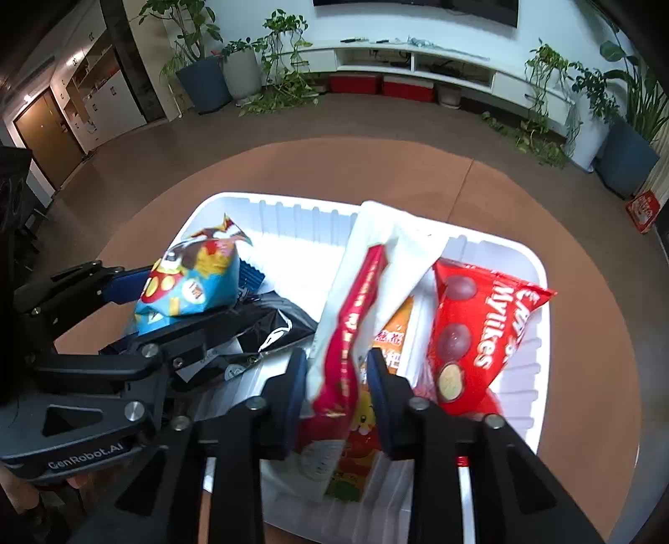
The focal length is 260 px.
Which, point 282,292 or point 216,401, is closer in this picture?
point 216,401

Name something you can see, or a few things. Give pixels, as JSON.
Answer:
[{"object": "round brown table", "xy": [586, 260]}]

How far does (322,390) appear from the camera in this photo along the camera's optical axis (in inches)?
3.79

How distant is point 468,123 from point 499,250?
154.5cm

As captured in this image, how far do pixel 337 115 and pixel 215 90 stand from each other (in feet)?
4.041

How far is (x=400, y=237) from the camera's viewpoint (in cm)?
12.5

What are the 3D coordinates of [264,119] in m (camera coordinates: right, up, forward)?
(-0.471, 1.137, 1.359)

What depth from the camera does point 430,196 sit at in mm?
209

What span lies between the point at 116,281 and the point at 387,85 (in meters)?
1.856

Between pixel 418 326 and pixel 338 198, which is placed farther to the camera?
pixel 338 198

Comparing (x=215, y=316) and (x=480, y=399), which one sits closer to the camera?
(x=480, y=399)

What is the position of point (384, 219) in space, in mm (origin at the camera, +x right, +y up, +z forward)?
(24, 37, 125)

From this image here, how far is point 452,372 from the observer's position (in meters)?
0.095

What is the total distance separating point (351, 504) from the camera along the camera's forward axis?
108mm

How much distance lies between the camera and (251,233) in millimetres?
207

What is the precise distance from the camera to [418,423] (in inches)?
2.65

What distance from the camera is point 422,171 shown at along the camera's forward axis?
22.7cm

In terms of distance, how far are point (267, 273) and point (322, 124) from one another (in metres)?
1.382
